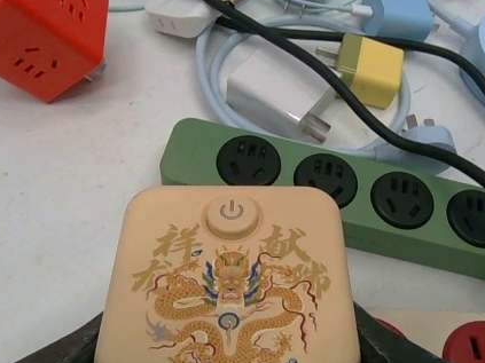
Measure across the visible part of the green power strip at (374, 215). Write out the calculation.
True span ≈ 5.1 cm
Edge pixels: (366, 250), (387, 165)
Span in the image = √((387 - 366)² + (250 - 165)²) = 88 px
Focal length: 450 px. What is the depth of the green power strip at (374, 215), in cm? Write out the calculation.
Distance = focal length × true span / span in the image = 450 × 5.1 / 88 = 26.1 cm
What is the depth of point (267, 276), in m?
0.103
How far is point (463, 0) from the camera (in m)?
0.380
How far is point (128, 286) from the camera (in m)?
0.102
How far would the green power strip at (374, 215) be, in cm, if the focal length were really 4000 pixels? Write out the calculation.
Distance = focal length × true span / span in the image = 4000 × 5.1 / 88 = 231.8 cm
